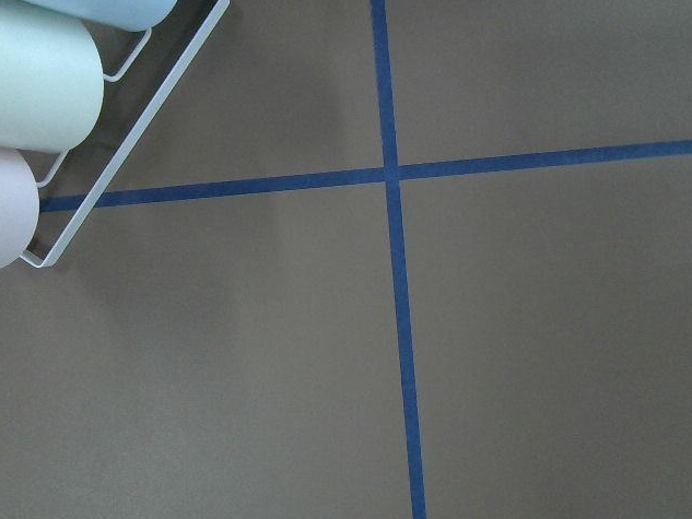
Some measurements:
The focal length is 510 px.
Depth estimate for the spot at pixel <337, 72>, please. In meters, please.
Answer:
roughly 0.350m
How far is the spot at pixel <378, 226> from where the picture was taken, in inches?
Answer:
roughly 14.1in
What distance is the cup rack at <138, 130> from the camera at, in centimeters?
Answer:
roughly 35.3cm
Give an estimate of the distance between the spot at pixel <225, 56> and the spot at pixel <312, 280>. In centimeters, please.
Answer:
roughly 16.6cm
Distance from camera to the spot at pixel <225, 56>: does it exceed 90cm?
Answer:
no
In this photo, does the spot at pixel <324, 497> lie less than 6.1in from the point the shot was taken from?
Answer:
no
